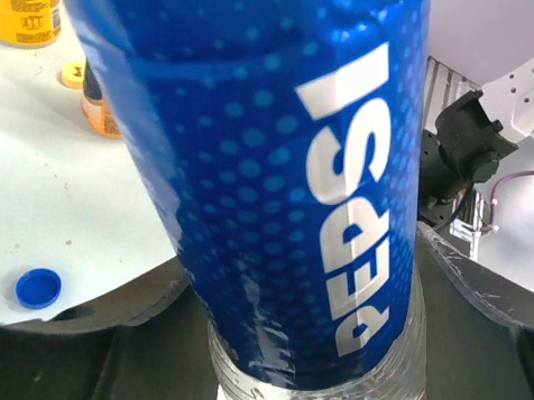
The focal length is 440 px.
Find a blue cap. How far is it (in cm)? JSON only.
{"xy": [39, 285], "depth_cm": 35.1}
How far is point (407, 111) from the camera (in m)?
0.069
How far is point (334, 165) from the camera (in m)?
0.062
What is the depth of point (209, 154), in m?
0.058
